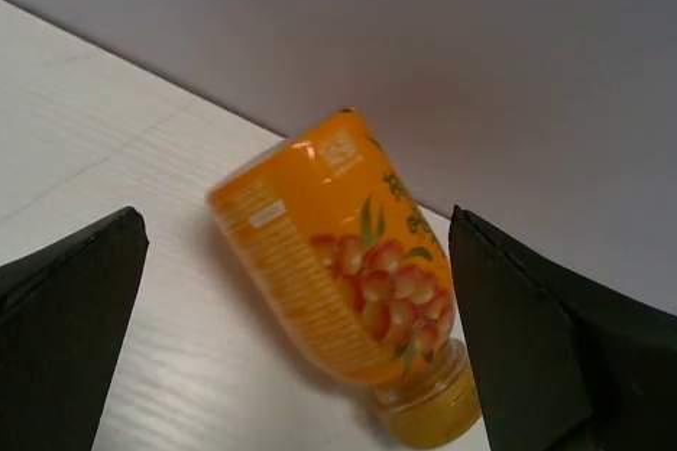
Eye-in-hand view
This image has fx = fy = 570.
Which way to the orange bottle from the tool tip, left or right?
Right
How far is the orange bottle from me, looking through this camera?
17.1 cm
